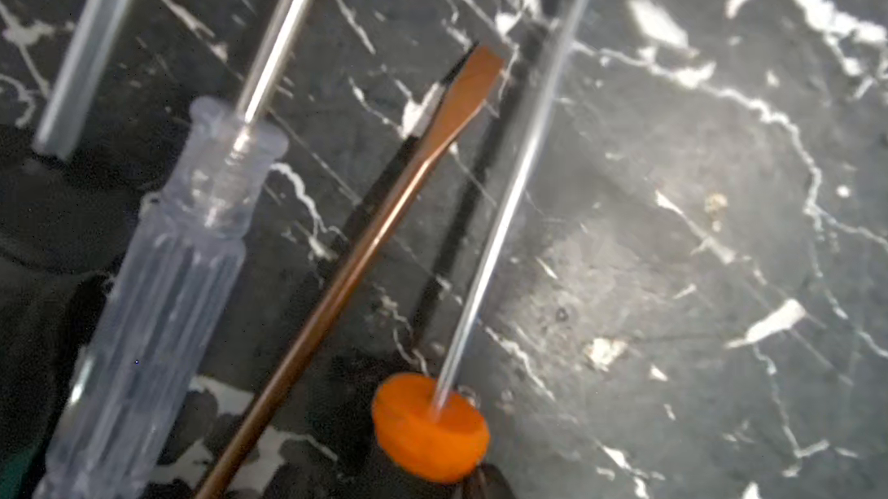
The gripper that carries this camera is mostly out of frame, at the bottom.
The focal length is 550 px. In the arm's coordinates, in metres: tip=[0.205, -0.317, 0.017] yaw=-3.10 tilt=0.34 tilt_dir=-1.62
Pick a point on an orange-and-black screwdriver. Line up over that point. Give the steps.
Orange-and-black screwdriver: pixel (432, 426)
Spot straight below the gripper: (391, 466)
Offset right in the picture ≈ 0.007 m
Offset up in the picture ≈ 0.015 m
Picture right, in the arm's axes = (cos(yaw), sin(yaw)) = (cos(-3.10), sin(-3.10)) = (-0.999, -0.042)
Picture up, in the arm's axes = (-sin(yaw), cos(yaw)) = (0.042, -0.999)
Move = offset right × picture right + offset up × picture up = 0.007 × (-0.999, -0.042) + 0.015 × (0.042, -0.999) = (-0.006, -0.015) m
Goal = tip + move = (0.205, -0.317) + (-0.006, -0.015) = (0.199, -0.332) m
Distance to move = √((-0.006)² + (-0.015)²) = 0.016 m
Lined up to begin with (within 0.02 m)? 0.016 < 0.02, so yes
